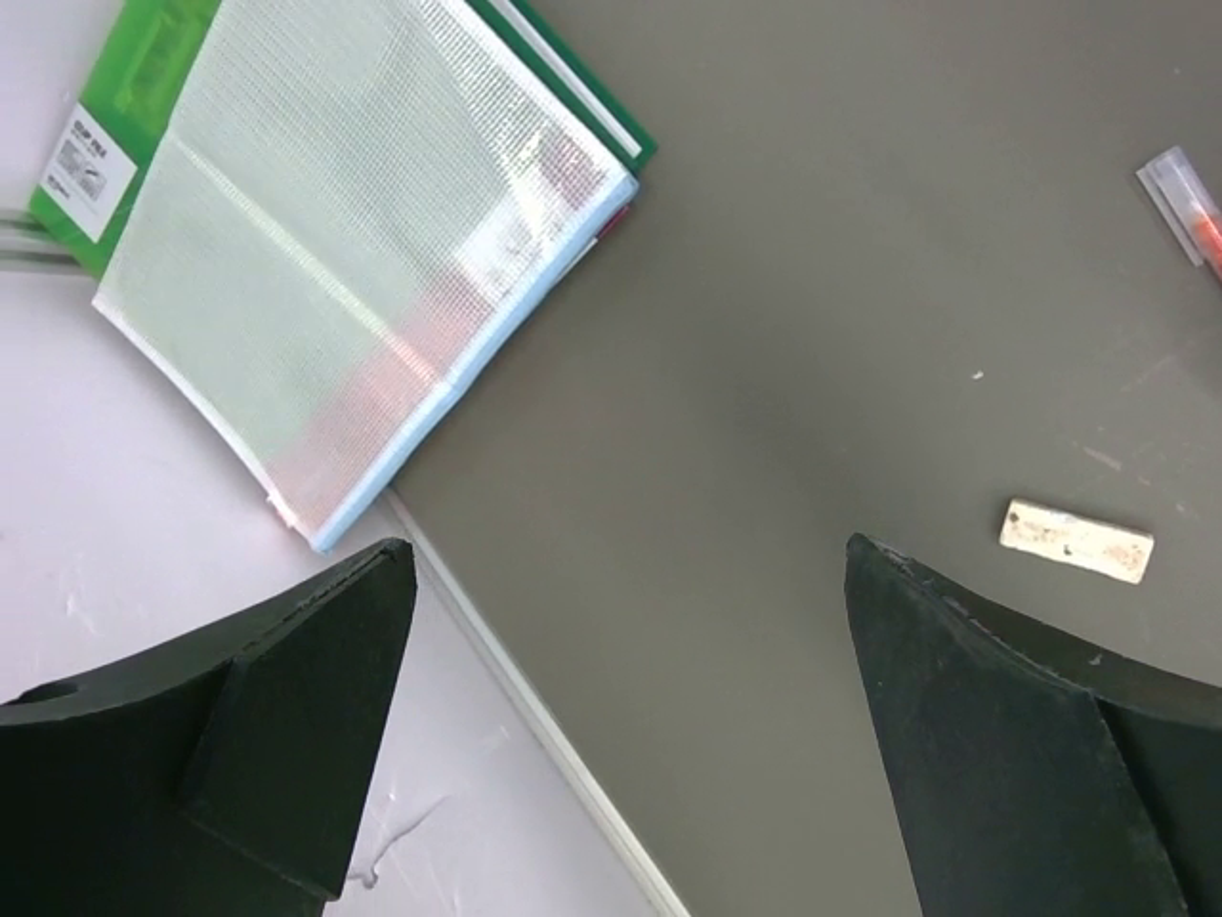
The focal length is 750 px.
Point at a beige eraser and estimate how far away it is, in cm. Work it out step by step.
Location: (1058, 535)
Edges: (1070, 564), (1082, 518)
Size in pixels = sqrt((1082 - 1070)**2 + (564 - 518)**2) = 48 px
Actual size ~ 2.0 cm
Distance from the camera = focal length * actual size / size in pixels = 750 * 2.0 / 48 = 31.2 cm
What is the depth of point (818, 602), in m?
0.378
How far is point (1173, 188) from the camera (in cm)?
28.4
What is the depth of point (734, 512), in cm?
39.4
